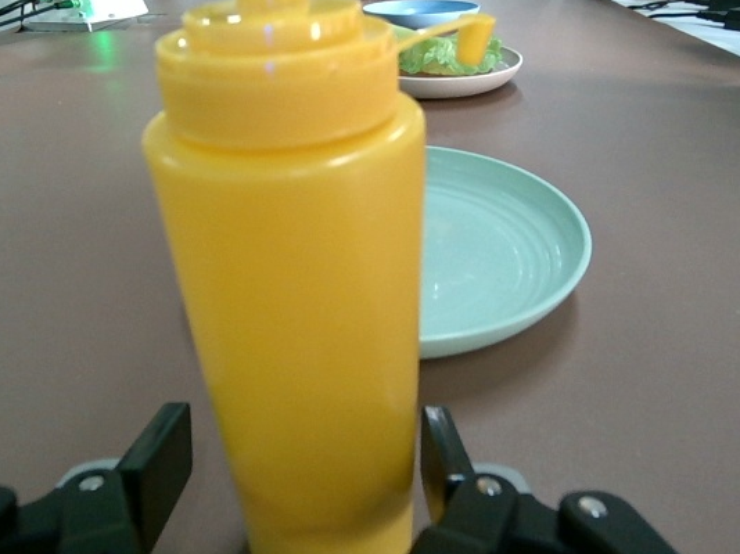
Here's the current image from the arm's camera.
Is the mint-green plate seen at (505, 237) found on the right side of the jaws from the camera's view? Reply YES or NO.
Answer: YES
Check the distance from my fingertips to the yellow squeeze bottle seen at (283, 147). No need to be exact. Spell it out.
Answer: Twelve centimetres
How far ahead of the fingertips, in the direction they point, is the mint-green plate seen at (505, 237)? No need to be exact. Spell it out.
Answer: Fourteen centimetres
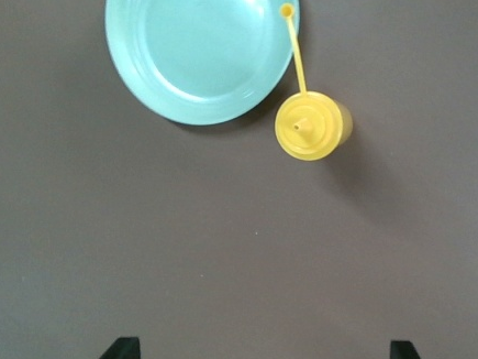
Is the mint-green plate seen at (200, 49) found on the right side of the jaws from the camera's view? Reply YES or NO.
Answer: NO
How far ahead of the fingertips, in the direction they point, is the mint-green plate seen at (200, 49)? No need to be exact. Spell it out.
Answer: Twenty-nine centimetres
